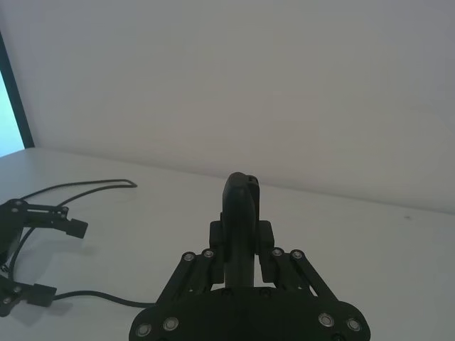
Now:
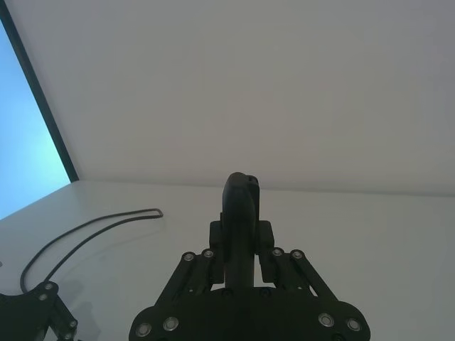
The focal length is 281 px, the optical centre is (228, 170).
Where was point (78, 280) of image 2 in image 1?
[39, 245]
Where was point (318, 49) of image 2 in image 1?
[295, 58]
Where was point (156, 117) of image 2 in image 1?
[131, 94]
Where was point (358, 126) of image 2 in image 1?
[319, 133]
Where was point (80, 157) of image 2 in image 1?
[40, 123]
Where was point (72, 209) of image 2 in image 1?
[29, 176]
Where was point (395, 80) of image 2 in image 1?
[355, 98]
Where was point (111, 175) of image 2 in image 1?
[72, 146]
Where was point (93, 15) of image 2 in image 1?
out of view
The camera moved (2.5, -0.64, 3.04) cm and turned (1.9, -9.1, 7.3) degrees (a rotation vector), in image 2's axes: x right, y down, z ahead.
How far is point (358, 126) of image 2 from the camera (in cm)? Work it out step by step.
In image 1: (319, 133)
Lens distortion: small
Without the rotation = (319, 133) rotated by (-1.9, 9.1, -7.3) degrees = (365, 125)
Parallax in x = 365 - 358 = 7 px, too small to triangulate
Depth ≈ 46.6 cm
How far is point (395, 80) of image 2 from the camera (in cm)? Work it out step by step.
In image 1: (355, 98)
Lens distortion: small
Without the rotation = (355, 98) rotated by (-1.9, 9.1, -7.3) degrees = (401, 82)
Parallax in x = 401 - 395 = 6 px, too small to triangulate
Depth ≈ 41.8 cm
